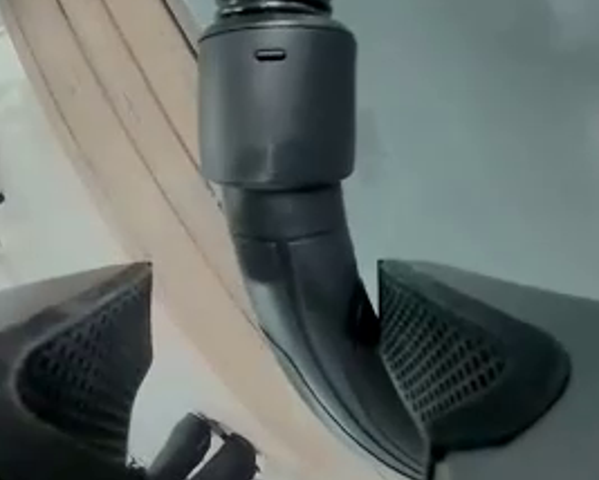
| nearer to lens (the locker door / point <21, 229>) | can't see any locker door |
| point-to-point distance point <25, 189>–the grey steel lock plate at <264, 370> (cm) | not visible |
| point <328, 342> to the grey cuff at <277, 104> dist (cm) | 5.8 |
